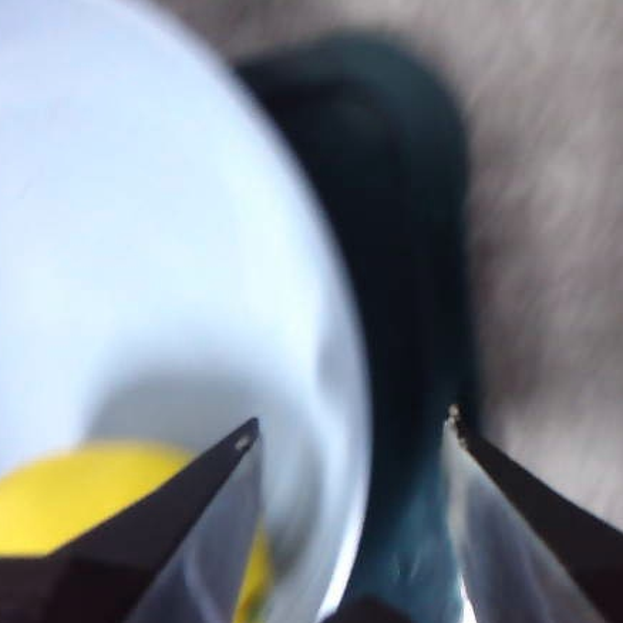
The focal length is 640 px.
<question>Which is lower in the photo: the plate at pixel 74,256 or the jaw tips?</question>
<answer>The jaw tips are lower in the photo.</answer>
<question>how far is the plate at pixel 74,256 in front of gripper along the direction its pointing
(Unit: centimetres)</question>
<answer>It's 6.1 centimetres.</answer>
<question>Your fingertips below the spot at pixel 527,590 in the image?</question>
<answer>No.</answer>
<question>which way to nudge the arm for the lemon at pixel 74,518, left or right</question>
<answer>left</answer>
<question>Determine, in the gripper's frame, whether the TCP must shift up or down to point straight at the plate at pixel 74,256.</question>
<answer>Move up.</answer>
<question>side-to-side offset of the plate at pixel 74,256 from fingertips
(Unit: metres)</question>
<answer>My estimate is 0.075 metres left.</answer>
